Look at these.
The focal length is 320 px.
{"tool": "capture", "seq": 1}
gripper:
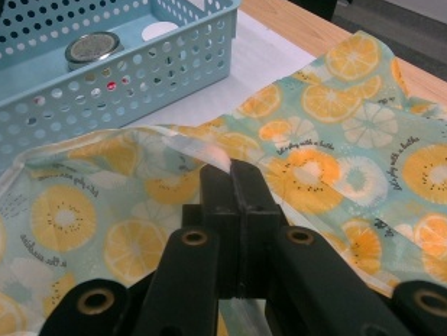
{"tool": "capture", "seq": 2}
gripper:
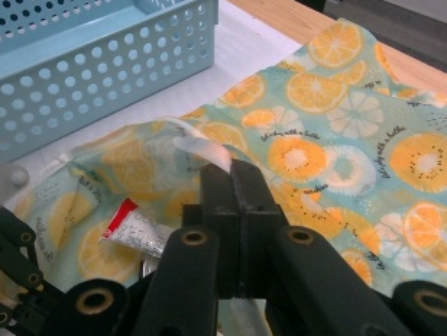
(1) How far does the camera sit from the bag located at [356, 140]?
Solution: 10.5 inches.
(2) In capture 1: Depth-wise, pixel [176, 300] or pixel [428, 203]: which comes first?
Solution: Pixel [176, 300].
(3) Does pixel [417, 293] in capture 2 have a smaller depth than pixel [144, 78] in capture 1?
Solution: Yes.
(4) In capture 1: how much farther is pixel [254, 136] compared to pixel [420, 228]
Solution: 2.3 inches.
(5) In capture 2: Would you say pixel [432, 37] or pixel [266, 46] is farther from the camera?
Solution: Pixel [432, 37].
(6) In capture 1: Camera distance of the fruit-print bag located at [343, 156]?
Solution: 11.0 inches.
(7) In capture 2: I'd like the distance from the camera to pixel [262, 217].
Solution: 3.1 inches.
